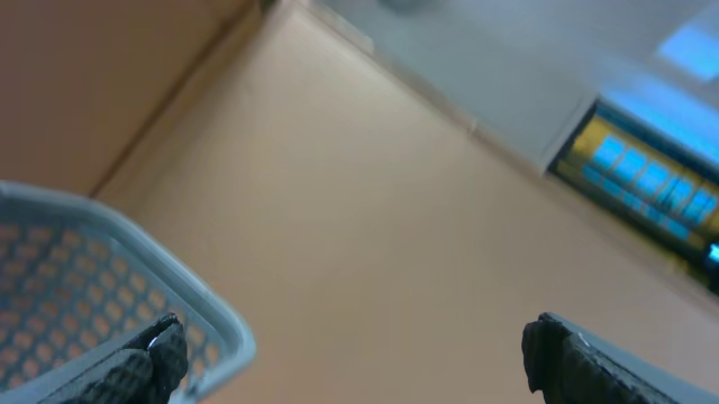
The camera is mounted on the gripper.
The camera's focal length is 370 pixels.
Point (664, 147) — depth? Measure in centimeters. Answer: 218.6 centimeters
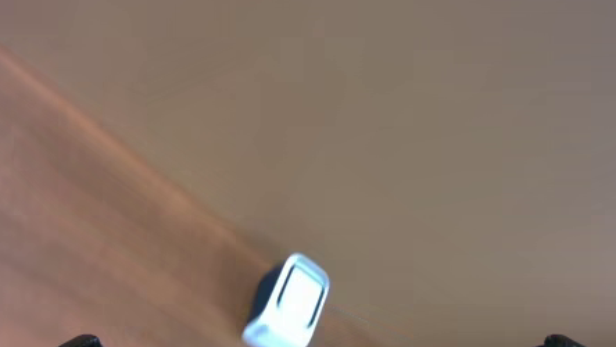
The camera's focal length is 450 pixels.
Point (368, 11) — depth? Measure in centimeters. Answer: 49.3 centimeters
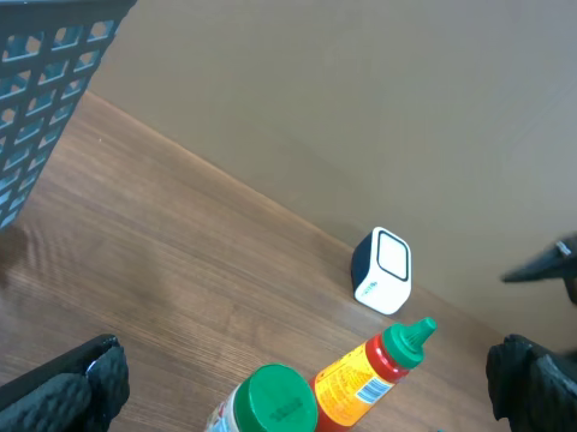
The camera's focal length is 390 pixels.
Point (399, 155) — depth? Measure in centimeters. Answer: 65.8 centimeters
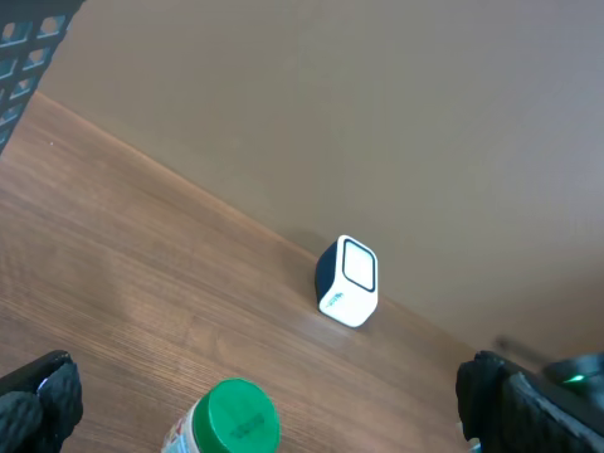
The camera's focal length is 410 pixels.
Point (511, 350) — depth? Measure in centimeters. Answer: 93.0 centimeters
